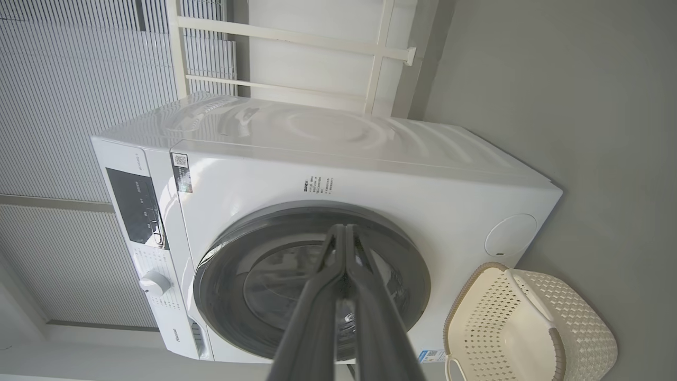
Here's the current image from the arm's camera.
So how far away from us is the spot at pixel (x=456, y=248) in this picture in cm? 52.1 centimeters
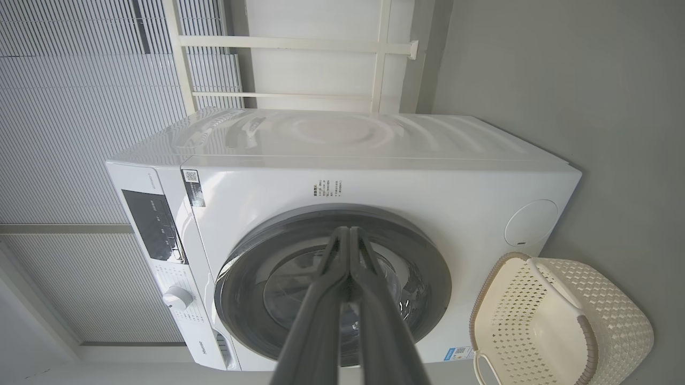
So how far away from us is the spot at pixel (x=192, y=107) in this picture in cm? 123.6 centimeters
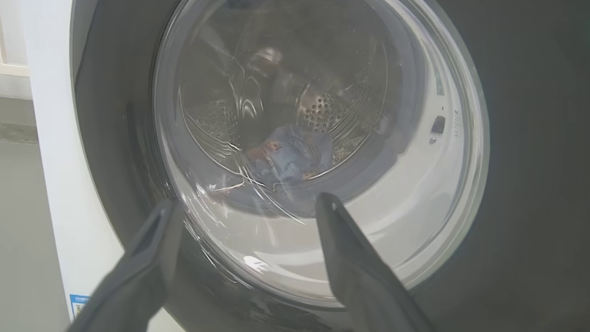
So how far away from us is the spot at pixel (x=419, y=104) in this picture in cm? 44.0 centimeters
